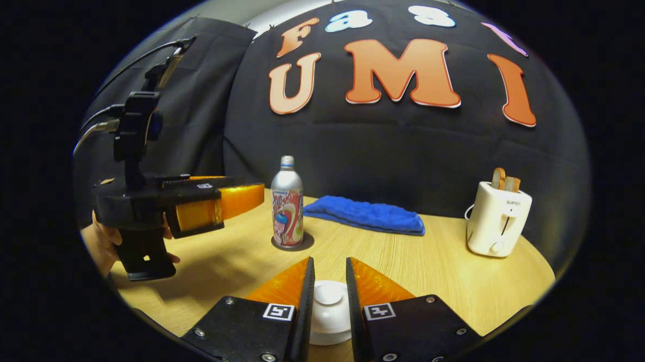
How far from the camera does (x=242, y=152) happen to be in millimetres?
935

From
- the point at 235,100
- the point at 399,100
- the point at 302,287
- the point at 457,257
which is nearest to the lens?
the point at 302,287

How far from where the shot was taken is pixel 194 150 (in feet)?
2.565

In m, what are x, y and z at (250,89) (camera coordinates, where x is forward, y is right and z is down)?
(0.830, -0.422, -0.610)

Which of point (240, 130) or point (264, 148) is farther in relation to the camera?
point (240, 130)

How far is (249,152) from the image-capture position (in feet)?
2.947

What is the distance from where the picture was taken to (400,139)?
0.492 metres

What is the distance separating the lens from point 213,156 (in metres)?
0.919

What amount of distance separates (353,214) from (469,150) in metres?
0.416

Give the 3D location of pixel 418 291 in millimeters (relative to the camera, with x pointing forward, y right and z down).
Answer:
(187, 145, 193)

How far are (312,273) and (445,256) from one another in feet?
1.044

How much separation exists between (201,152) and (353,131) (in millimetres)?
855

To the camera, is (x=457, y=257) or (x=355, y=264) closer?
(x=355, y=264)

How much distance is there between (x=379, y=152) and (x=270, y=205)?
1.447ft

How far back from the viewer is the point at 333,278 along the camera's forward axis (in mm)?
243

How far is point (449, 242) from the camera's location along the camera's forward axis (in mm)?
317

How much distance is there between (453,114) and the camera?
37.0 centimetres

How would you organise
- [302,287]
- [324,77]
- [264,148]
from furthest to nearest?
[264,148], [324,77], [302,287]

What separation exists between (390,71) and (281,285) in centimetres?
65.3

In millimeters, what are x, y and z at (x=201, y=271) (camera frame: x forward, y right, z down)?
(215, -218, 182)

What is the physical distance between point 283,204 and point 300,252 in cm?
11.8

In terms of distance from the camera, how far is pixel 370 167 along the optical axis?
0.569m
